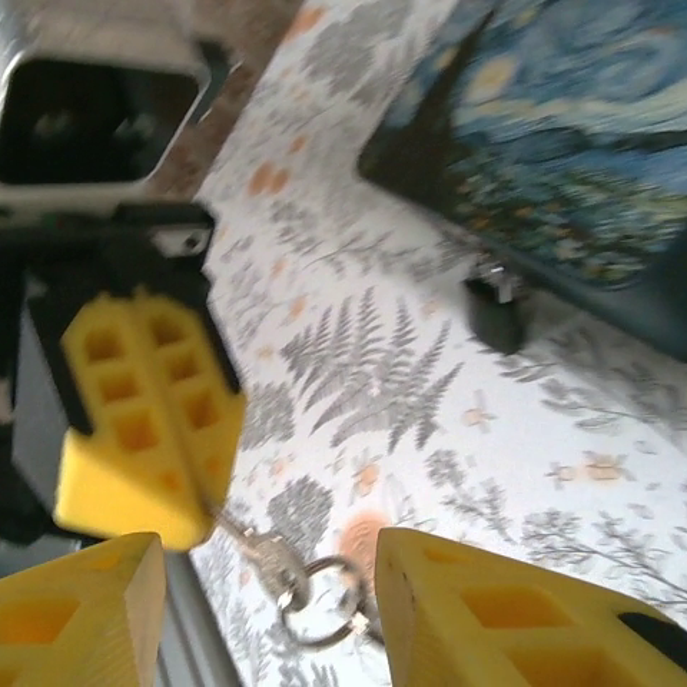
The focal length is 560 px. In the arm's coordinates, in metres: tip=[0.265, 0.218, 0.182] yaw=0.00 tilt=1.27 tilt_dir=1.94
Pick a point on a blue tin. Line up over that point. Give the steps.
Blue tin: pixel (574, 159)
Spot straight below the gripper: (661, 656)
Gap right in the picture ≈ 0.059 m (as if seen from straight overhead; perspective puts the point's pixel left of the landing spot)
Gap up in the picture ≈ 0.135 m
Picture right, in the arm's axes = (cos(yaw), sin(yaw)) = (cos(0.00), sin(0.00)) = (1.000, 0.000)
Picture up, in the arm's axes = (-sin(yaw), cos(yaw)) = (0.000, 1.000)
Move = gap right × picture right + gap up × picture up = 0.059 × (1.000, 0.000) + 0.135 × (0.000, 1.000) = (0.059, 0.135) m
Target = tip + move = (0.265, 0.218) + (0.059, 0.135) = (0.324, 0.353) m
Distance to move = √(0.059² + 0.135²) = 0.147 m
Lined up already (within 0.02 m)? 0.147 ≥ 0.02, so no
